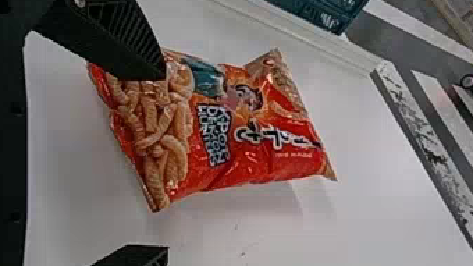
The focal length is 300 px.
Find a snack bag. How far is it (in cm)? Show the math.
Location: (213, 128)
Opposite edges: (200, 61), (223, 187)
Apparent size = √((223 − 200)² + (187 − 61)²) = 128 px
Actual size ≈ 11.5 cm
Distance = focal length × actual size / apparent size = 300 × 11.5 / 128 = 27.0 cm
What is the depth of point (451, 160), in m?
2.505
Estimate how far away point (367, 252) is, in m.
0.344
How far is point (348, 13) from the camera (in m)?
0.500
